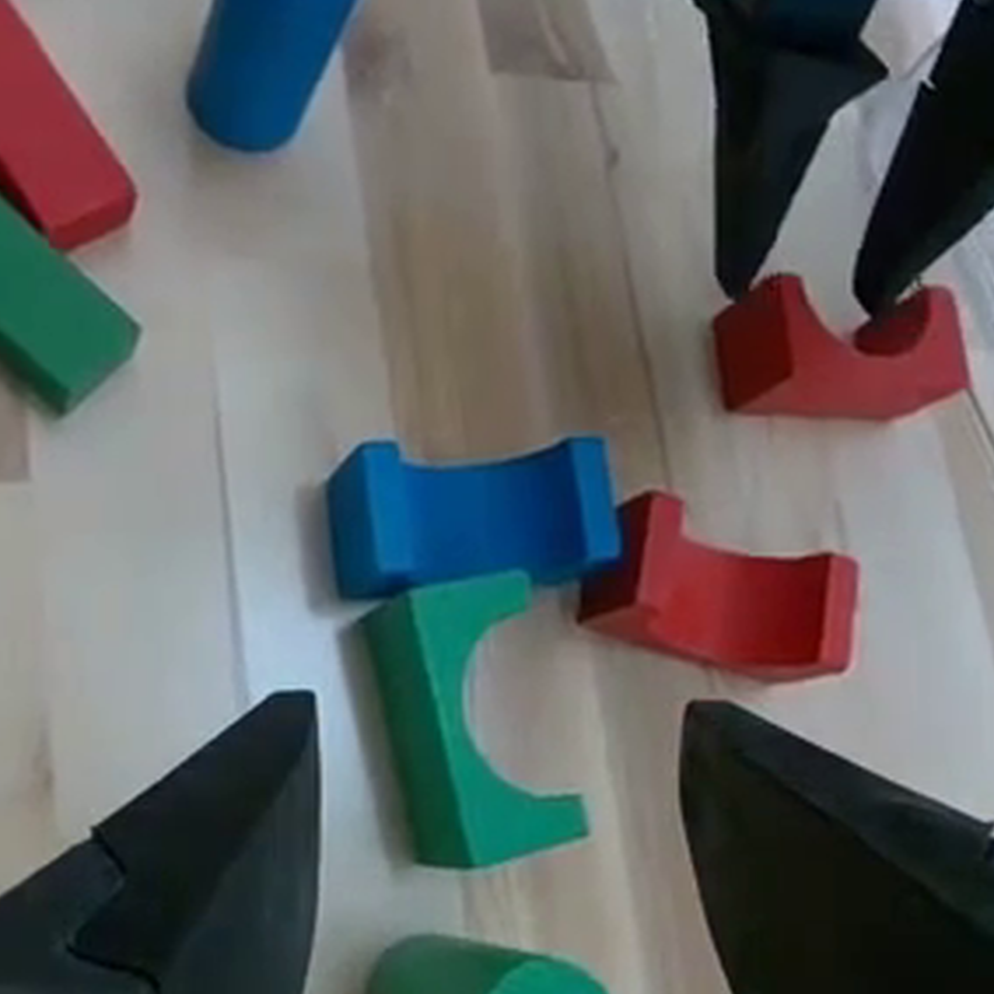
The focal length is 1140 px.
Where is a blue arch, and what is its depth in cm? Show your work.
Pixel: (470, 512)
Opposite edges: (330, 525), (612, 498)
Size in the image = sqrt((612 - 330)^2 + (525 - 498)^2) = 283 px
True size: about 6.6 cm
Distance = focal length * true size / size in the image = 1140 * 6.6 / 283 = 26.6 cm
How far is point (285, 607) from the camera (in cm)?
26.3
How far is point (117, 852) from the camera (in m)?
0.073
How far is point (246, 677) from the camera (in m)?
0.255
